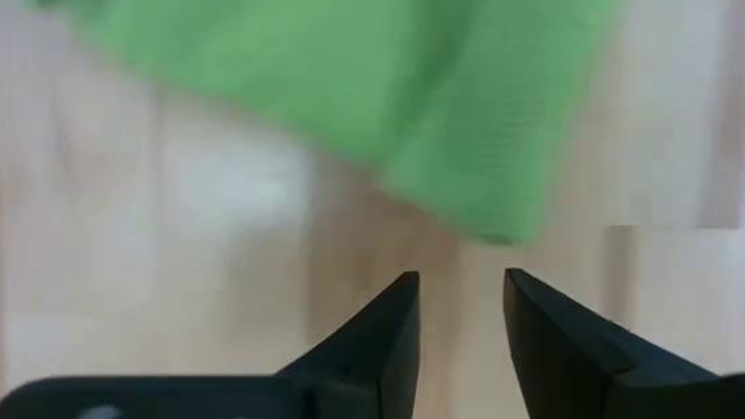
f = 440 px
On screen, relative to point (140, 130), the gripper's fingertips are lower.
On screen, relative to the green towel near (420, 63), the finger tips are lower.
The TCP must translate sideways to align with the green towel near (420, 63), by 0.4 in left.
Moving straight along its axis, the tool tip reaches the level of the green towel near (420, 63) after 1.2 in.
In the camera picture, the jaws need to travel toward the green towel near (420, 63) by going up.
